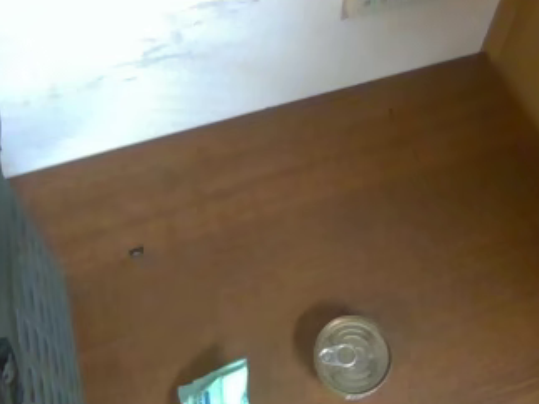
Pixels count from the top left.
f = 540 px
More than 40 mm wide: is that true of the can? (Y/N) Y
